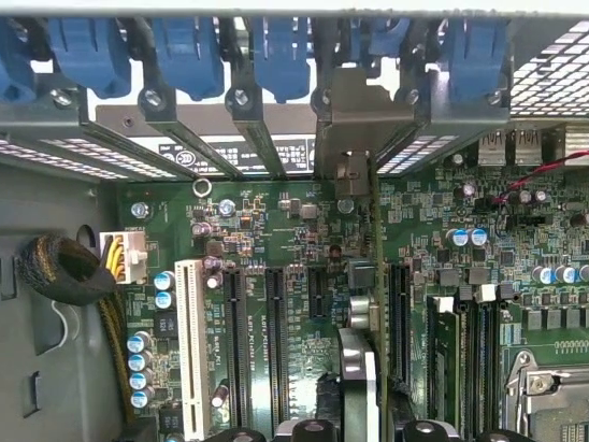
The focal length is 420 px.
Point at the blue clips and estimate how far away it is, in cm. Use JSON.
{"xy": [279, 48], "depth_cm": 8.5}
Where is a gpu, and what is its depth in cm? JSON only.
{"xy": [359, 413], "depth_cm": 13.0}
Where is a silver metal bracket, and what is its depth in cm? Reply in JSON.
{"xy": [348, 141], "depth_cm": 12.4}
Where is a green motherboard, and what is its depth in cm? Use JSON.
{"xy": [288, 280], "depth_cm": 21.2}
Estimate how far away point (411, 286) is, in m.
0.216
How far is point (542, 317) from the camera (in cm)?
22.0
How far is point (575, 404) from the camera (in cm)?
22.4
